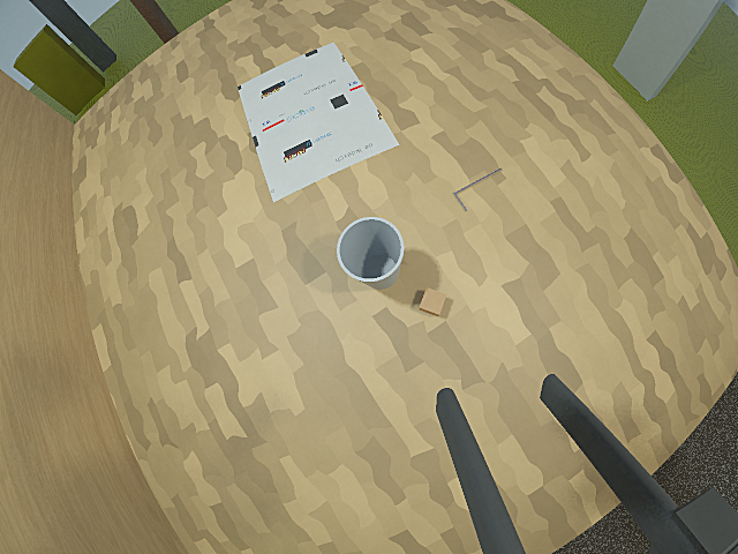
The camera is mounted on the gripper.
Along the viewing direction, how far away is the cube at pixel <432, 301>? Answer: 16.0 inches.
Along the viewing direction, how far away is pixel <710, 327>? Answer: 13.9 inches.
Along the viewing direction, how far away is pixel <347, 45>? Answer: 21.7 inches.
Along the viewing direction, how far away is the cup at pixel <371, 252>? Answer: 17.2 inches.
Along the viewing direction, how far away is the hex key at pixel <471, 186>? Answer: 17.9 inches.
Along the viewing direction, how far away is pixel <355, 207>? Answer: 18.6 inches.
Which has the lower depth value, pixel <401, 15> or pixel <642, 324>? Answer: Pixel <642, 324>.
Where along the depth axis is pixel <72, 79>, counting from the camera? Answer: 56.8 inches.
